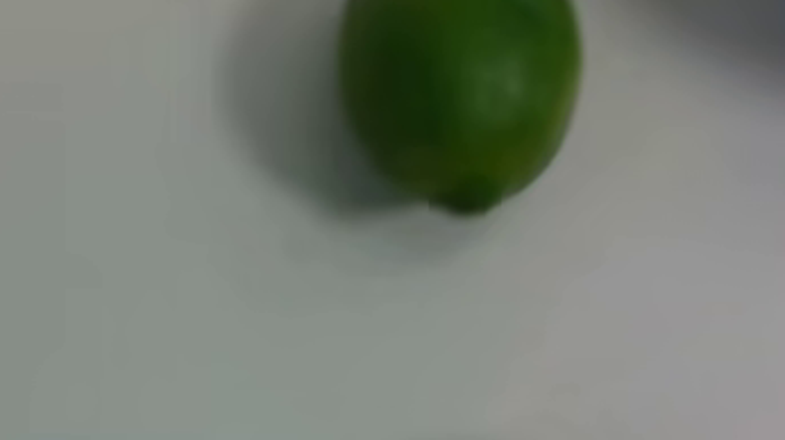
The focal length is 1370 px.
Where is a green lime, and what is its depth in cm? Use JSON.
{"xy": [461, 51], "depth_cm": 32.2}
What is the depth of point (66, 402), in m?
0.38
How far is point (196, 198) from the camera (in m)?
0.39
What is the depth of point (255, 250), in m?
0.39
